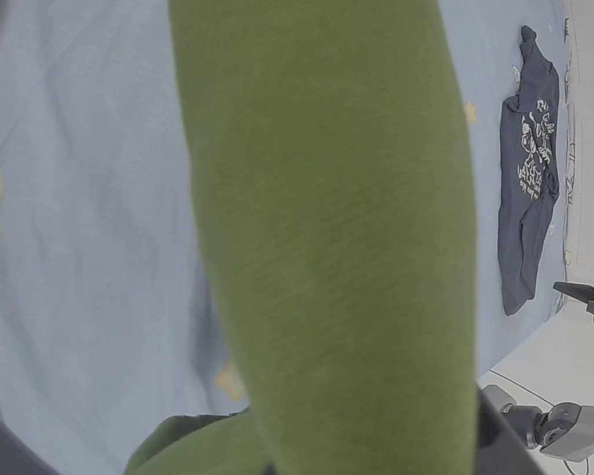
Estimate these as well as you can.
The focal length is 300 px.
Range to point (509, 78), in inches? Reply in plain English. About 16.3 in.
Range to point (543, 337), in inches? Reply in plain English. About 25.2 in.
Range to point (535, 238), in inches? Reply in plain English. About 20.4 in.
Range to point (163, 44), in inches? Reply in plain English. About 7.2 in.
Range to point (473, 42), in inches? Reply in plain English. About 13.6 in.
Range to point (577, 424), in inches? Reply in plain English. About 12.4 in.
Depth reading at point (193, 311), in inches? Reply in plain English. Point (193, 311) sits about 9.0 in away.
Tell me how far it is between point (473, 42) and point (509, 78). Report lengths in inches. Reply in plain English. Around 5.7 in.
